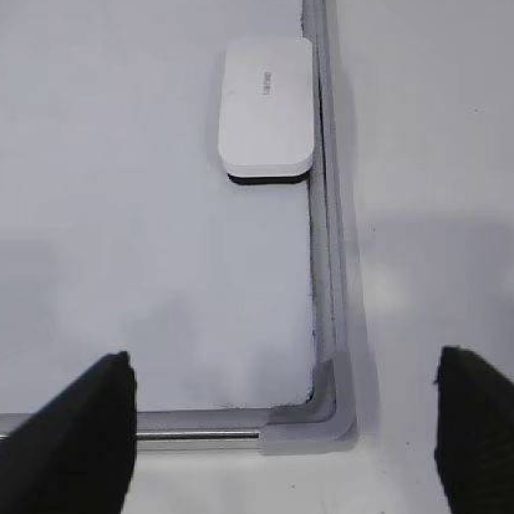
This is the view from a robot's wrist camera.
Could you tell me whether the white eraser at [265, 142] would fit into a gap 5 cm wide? no
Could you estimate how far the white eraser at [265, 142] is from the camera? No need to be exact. around 38 cm
